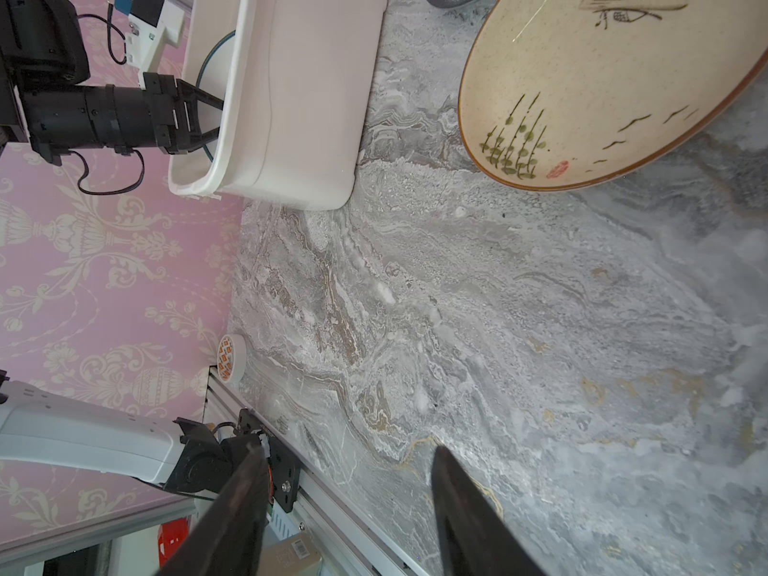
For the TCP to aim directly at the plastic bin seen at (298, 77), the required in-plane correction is 5 cm to the left and 12 cm up.
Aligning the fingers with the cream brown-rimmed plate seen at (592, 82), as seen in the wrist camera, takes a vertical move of 10 cm up.
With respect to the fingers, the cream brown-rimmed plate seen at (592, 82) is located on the right.
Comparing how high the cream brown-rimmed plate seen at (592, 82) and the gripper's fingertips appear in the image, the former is higher.
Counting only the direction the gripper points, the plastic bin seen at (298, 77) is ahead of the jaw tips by 33 cm.
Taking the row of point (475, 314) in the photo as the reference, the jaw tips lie below it.
